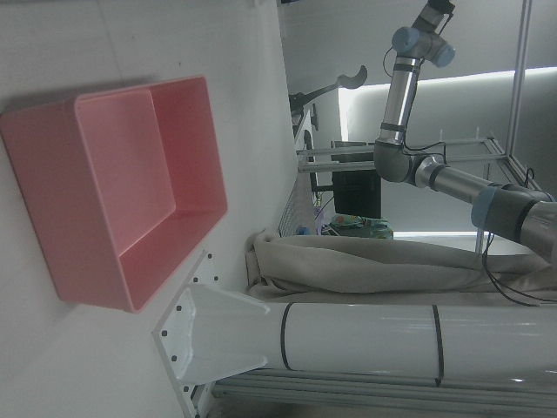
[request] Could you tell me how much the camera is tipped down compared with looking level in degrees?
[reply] 14
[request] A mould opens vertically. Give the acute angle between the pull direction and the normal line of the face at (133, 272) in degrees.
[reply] 89
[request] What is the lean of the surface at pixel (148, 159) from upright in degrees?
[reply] 90
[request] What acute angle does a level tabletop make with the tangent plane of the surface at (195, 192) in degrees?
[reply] 90
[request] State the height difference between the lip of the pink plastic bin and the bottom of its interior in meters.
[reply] 0.099
